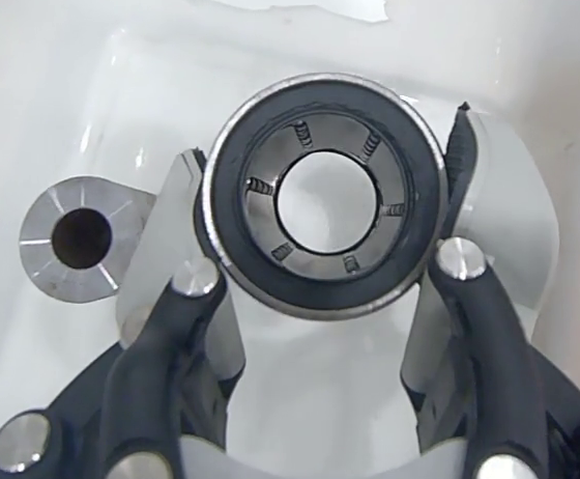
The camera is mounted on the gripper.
the depth at the steel bushing at (76,243)?
=> 16.3 cm.
What's the depth to the spot at pixel (320,375)?
=> 20.3 cm.
what depth is the spot at pixel (570,181) at
=> 13.8 cm.
Can you measure the spot at pixel (11,308) to the spot at pixel (74,169)?
=> 5.8 cm.
Is the spot at pixel (164,338) less than 4 cm out from the lens? (yes/no)
=> No.
The steel bushing at (76,243) from the spot at pixel (320,375), distance?
=> 10.2 cm.
depth check: the spot at pixel (74,169) vs the spot at pixel (96,274), which is farther
=> The spot at pixel (74,169).
What's the depth to the spot at pixel (11,308)?
=> 21.0 cm.
